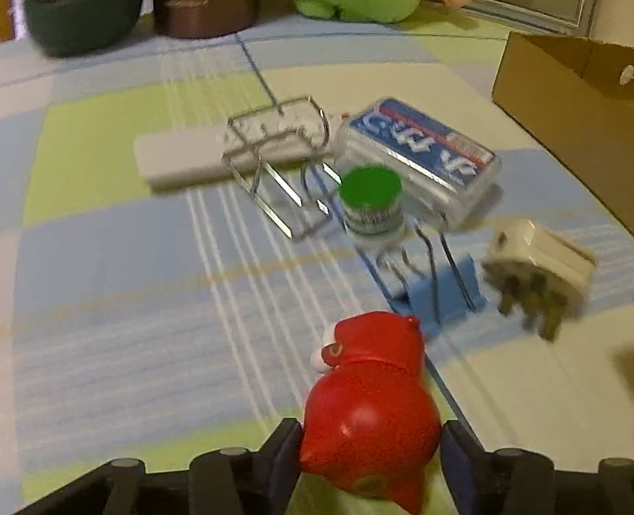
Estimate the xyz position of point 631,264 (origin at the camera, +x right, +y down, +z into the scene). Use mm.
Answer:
(187, 0, 256)

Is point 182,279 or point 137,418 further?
point 182,279

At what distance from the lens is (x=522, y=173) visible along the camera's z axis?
0.31 m

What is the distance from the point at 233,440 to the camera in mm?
174

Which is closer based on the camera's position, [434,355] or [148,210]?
[434,355]

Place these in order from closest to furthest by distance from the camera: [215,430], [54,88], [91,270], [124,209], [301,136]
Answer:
[215,430], [91,270], [124,209], [301,136], [54,88]

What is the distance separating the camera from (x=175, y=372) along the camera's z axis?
192 millimetres

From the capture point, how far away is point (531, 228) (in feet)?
0.66

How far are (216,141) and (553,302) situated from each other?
7.93 inches

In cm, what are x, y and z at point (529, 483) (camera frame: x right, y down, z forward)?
(4.0, 4.2, 8.0)

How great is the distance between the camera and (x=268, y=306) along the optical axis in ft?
0.72

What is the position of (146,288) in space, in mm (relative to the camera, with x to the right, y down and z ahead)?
(-80, 13, 222)

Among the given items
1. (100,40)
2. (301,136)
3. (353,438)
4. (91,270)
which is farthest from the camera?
(100,40)

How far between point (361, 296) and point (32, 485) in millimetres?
165

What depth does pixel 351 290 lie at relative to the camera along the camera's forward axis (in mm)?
231

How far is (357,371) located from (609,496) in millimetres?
89

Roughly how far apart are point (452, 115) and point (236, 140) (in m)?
0.17

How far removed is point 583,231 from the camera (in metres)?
0.27

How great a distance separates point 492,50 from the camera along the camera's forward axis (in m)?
0.47

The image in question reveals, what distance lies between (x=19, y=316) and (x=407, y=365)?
0.583 ft

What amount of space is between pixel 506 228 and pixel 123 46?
1.302ft

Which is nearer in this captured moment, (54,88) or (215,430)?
(215,430)

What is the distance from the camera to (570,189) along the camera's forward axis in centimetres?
30.5
